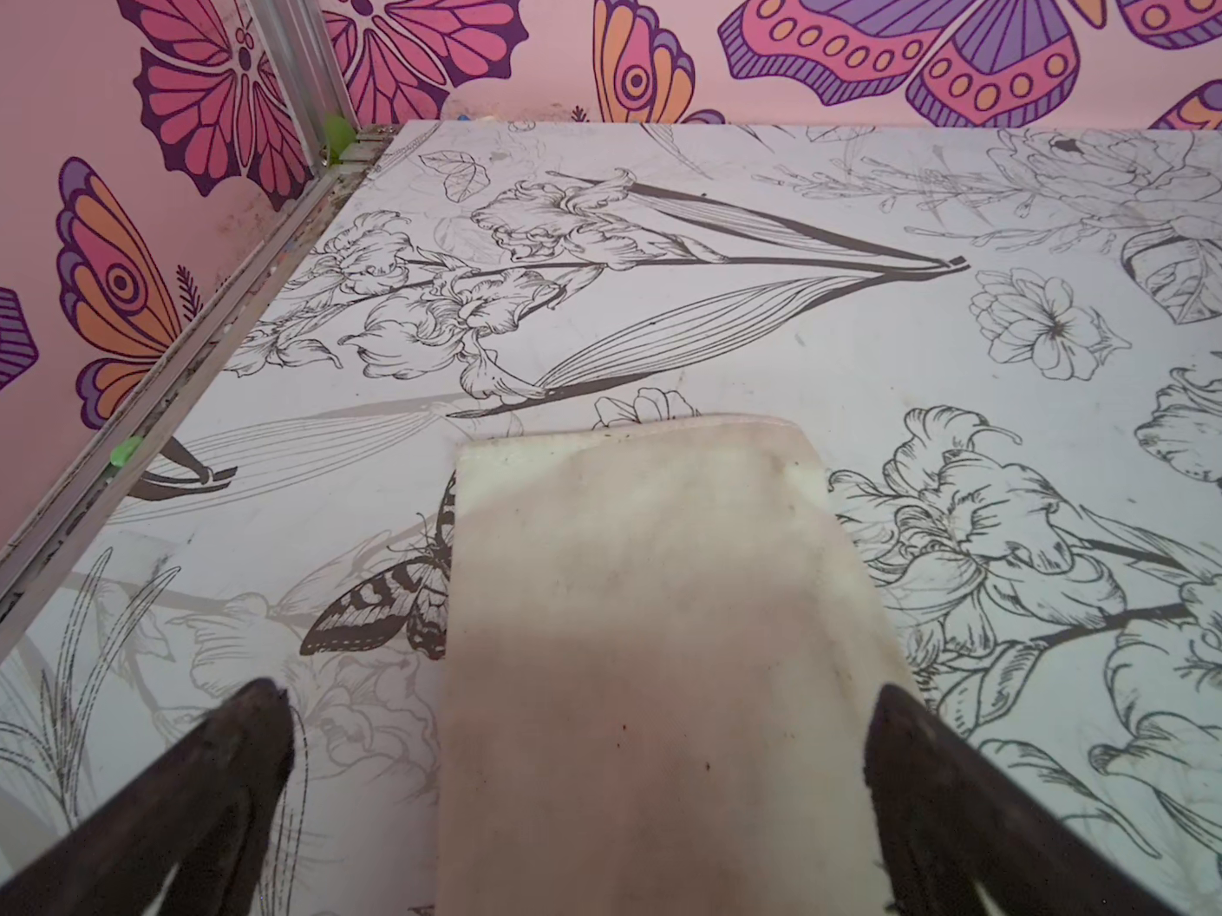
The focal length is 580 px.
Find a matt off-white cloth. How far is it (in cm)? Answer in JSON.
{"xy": [637, 642], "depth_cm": 16.6}
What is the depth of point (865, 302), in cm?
26.3
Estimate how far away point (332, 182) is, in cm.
39.2
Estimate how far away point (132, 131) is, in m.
0.312
